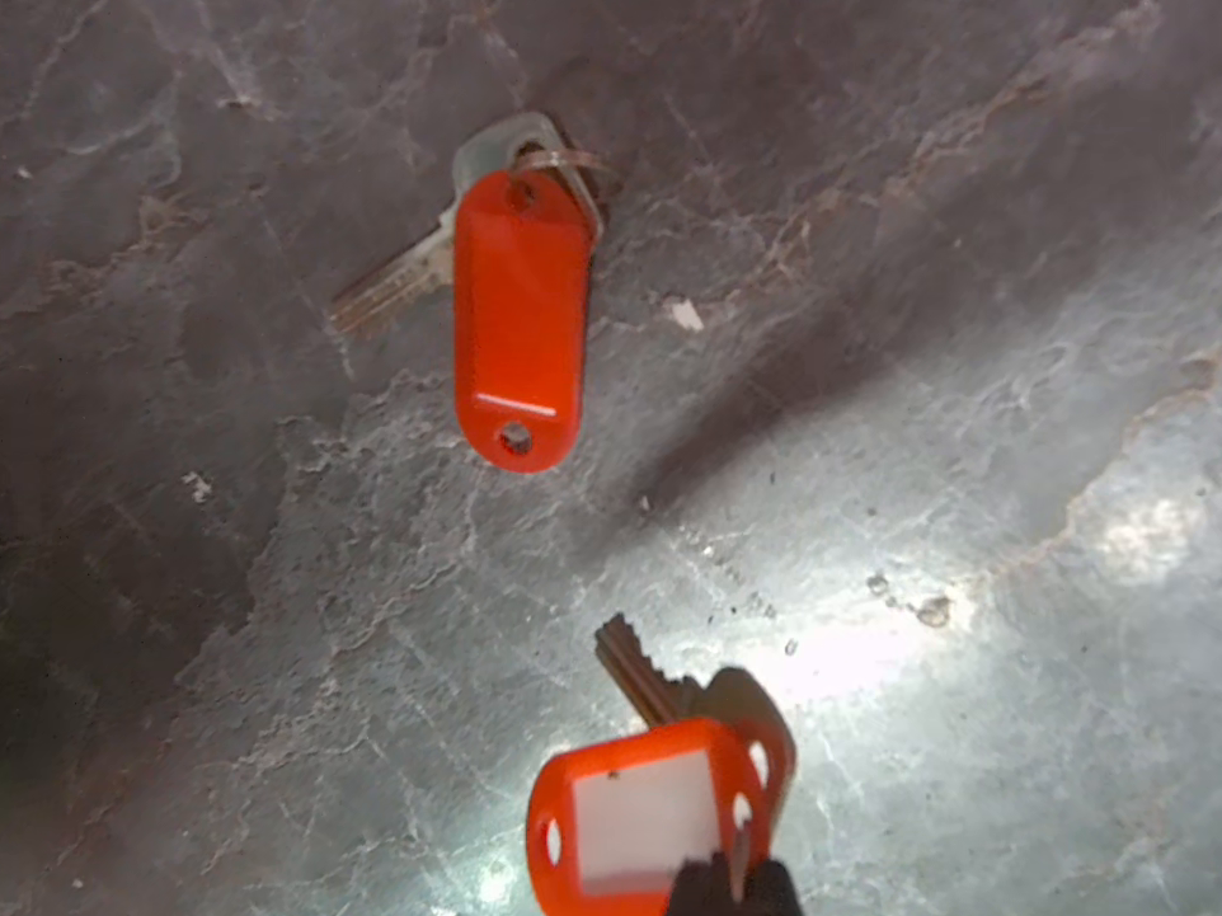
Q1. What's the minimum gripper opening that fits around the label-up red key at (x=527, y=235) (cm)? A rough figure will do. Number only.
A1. 2

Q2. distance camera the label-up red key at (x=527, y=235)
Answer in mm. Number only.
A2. 135

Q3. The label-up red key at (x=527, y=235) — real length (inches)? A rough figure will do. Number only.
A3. 2

